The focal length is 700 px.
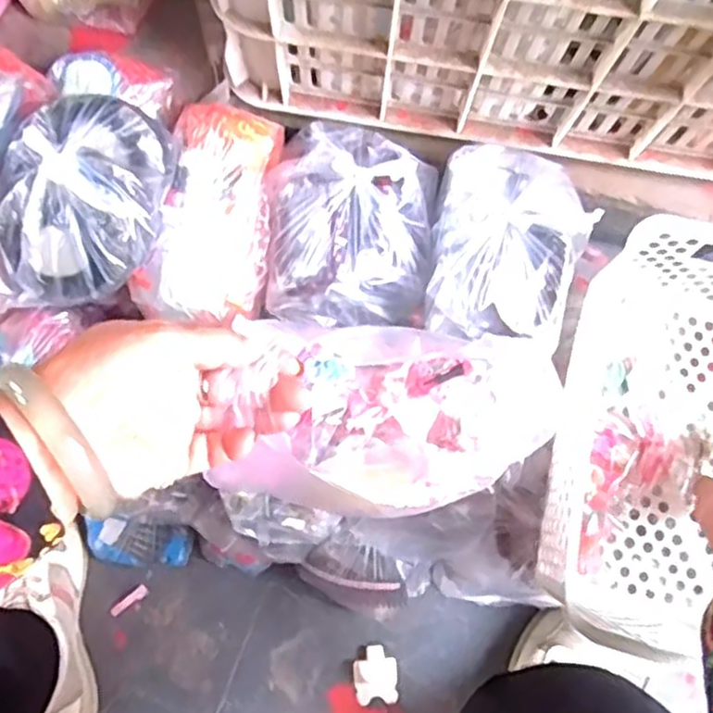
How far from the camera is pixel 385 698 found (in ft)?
2.245

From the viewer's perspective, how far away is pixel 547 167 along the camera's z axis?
1.942 feet

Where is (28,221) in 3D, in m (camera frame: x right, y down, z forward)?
(-0.233, -0.096, 0.500)

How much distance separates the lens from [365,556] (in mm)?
617

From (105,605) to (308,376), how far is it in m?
0.383

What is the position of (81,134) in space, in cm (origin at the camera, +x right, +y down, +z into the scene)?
(-19.8, -15.9, 50.6)

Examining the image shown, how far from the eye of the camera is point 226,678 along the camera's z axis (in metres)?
0.682

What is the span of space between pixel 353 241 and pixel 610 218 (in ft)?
0.823

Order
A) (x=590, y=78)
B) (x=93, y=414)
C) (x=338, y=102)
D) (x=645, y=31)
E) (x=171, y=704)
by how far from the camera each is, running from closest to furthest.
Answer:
(x=93, y=414)
(x=645, y=31)
(x=590, y=78)
(x=338, y=102)
(x=171, y=704)

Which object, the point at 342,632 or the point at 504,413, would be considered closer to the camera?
the point at 504,413

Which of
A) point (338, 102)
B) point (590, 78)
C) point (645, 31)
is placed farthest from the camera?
point (338, 102)

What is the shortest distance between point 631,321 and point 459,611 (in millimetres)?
339

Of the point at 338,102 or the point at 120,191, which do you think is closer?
the point at 120,191

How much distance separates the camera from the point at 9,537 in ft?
0.885

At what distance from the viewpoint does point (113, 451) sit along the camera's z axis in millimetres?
293

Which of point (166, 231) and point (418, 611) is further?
point (418, 611)

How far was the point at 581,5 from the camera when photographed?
0.431 metres

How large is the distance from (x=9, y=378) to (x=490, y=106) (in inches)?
17.16

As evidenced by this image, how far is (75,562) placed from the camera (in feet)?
2.223

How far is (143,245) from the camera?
527mm

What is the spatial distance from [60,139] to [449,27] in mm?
284

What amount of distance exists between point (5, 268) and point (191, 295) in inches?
5.25

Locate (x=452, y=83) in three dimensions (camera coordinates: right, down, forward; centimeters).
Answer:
(7.4, -21.0, 54.3)
